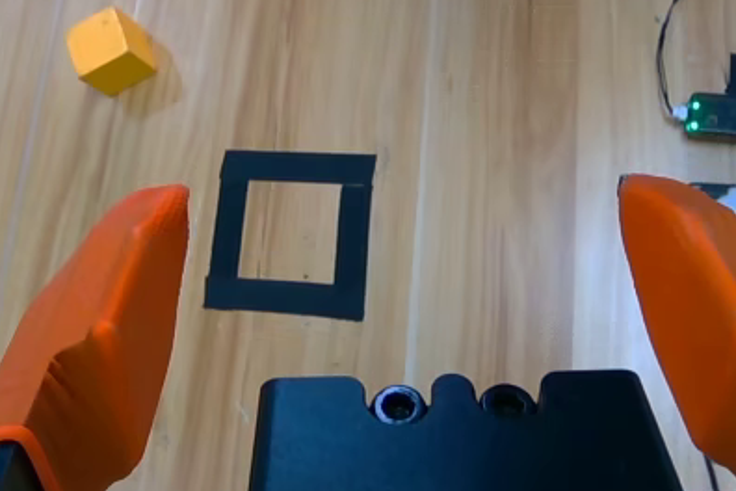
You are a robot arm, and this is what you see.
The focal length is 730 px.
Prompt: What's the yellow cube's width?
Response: approx. 0.055 meters

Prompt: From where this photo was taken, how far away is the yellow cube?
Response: approx. 0.477 meters

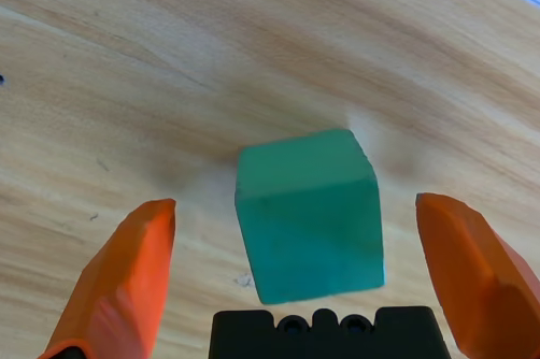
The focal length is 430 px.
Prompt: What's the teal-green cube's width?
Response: approx. 0.040 meters

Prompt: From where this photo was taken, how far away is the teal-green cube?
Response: approx. 0.120 meters

